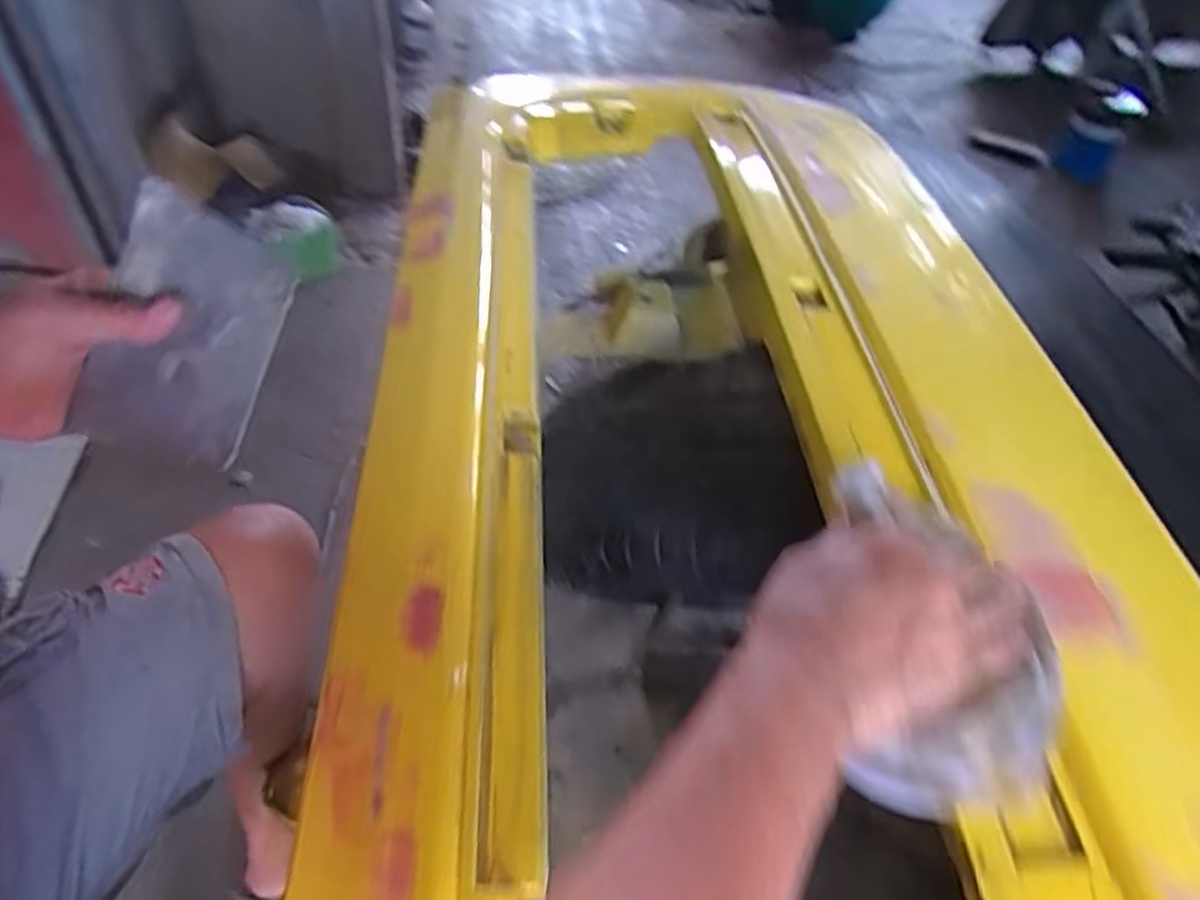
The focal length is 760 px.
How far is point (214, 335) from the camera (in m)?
0.408
